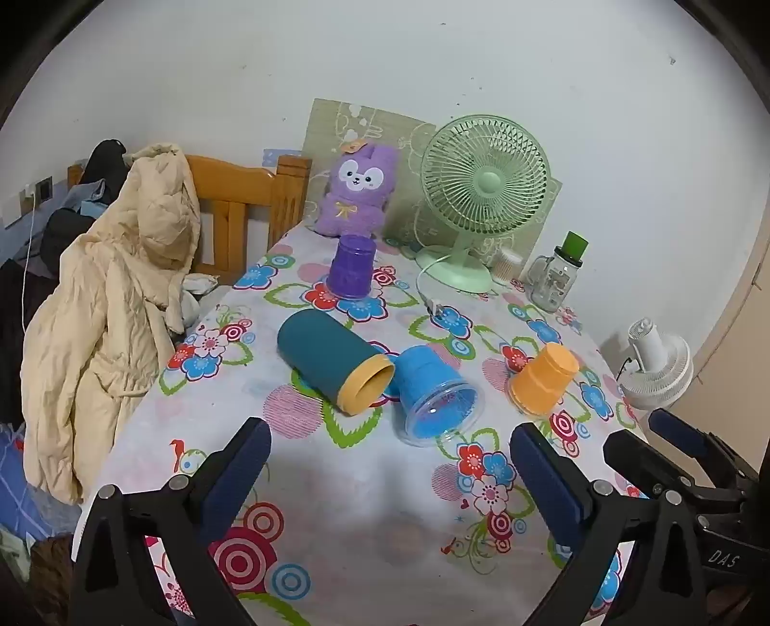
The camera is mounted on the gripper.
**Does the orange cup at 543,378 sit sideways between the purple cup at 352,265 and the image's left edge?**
no

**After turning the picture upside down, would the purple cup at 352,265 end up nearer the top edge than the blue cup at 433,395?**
no

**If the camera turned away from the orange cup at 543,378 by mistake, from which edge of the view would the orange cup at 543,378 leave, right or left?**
right

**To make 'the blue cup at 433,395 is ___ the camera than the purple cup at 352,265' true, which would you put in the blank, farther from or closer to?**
closer to

